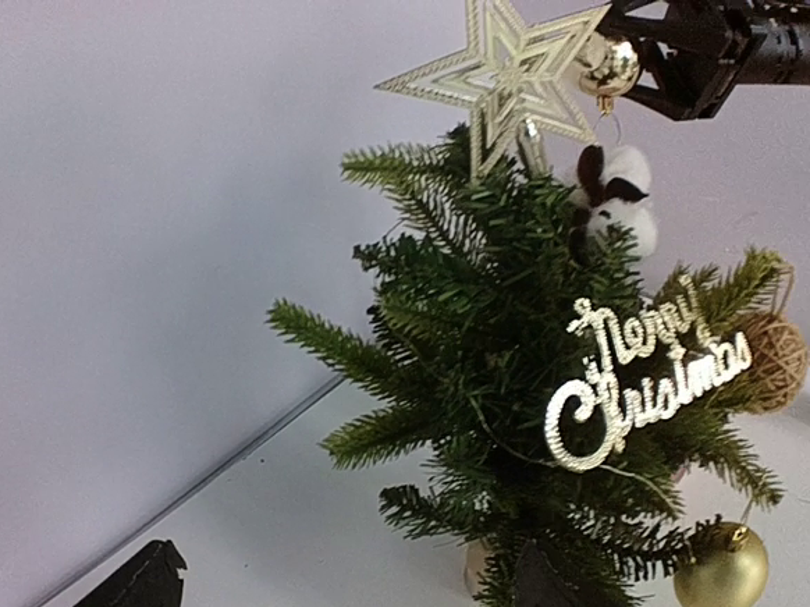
If a robot cleared objects in order of distance from the camera, nearest first, would the shiny gold bauble at (613, 77) be cleared before the star at (505, 77)? Answer: No.
To centre the shiny gold bauble at (613, 77) in the next shot, should the wrist yaw right or left? Answer: Right.
If I nudge the star at (505, 77) horizontally to decrease its separation from the gripper, does it move left or right? Answer: Left.
